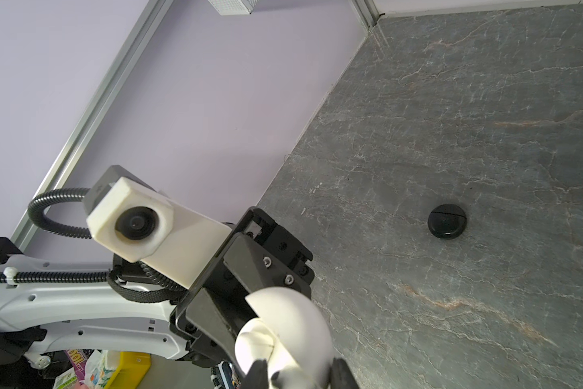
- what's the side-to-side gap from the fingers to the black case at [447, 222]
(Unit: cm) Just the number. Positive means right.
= 21.3
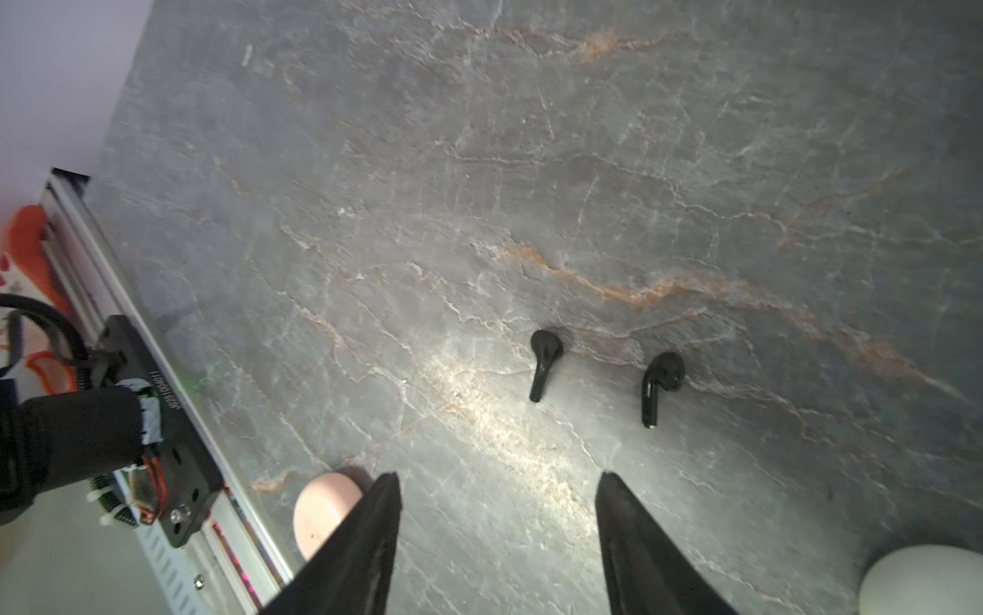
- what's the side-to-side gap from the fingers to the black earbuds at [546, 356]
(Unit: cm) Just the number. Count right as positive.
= 2.5
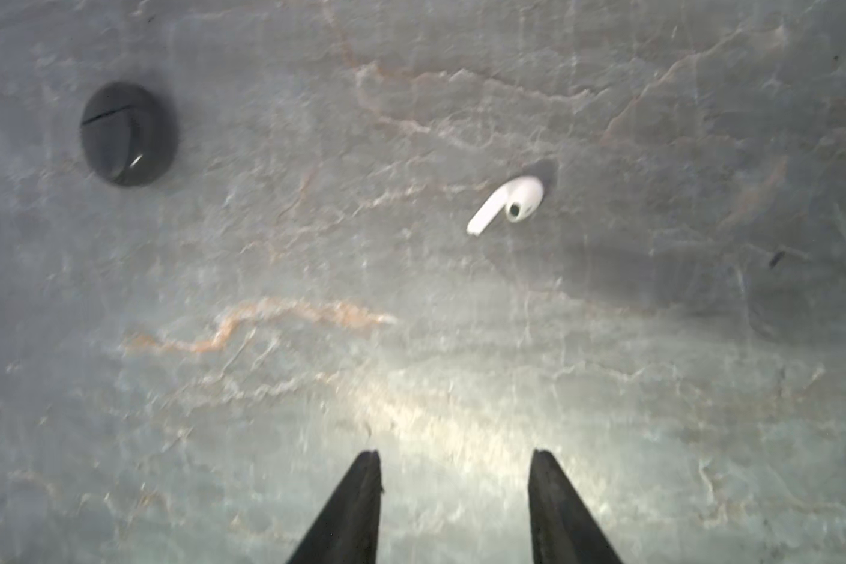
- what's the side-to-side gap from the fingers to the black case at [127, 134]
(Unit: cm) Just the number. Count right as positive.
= -15.5
